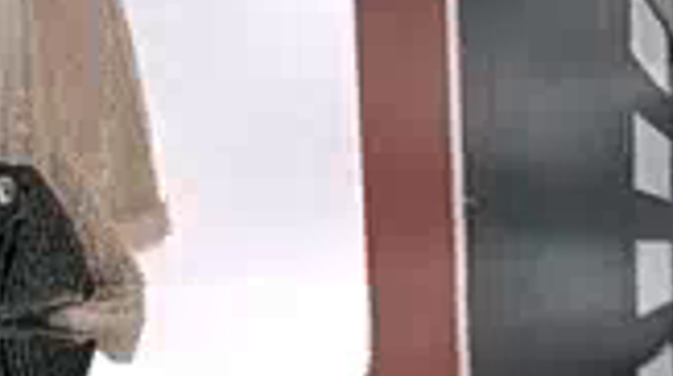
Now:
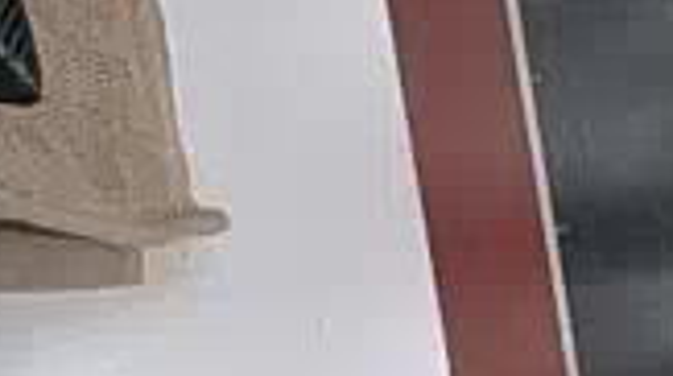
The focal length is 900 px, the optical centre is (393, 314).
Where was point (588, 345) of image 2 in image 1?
[481, 310]
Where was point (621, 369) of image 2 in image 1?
[508, 336]
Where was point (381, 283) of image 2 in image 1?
[338, 284]
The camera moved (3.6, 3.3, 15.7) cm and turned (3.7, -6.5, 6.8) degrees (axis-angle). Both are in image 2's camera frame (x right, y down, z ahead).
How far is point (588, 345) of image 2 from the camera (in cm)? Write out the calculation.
In image 1: (481, 310)
Lens distortion: small
With the camera's turn undone = (481, 310) rotated by (-3.7, 6.5, -6.8) degrees = (588, 352)
Parallax in y = 352 - 345 = 7 px, too small to triangulate
Depth by eye ~ 316.6 cm
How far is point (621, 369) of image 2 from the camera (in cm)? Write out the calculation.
In image 1: (508, 336)
Lens distortion: small
With the camera's turn undone = (508, 336) rotated by (-3.7, 6.5, -6.8) degrees = (619, 375)
Parallax in y = 375 - 369 = 6 px, too small to triangulate
Depth by eye ~ 344.7 cm
